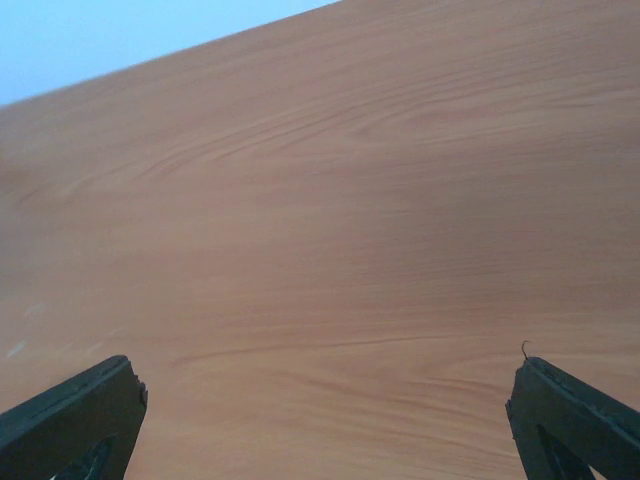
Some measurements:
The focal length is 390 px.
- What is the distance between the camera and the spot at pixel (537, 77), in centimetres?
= 29.6
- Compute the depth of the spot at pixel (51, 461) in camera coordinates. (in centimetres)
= 6.4
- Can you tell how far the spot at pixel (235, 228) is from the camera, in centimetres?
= 33.7
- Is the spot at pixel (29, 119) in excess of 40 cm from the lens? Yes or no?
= yes
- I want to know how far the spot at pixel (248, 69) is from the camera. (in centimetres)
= 42.9
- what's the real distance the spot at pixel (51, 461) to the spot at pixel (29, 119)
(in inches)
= 26.4
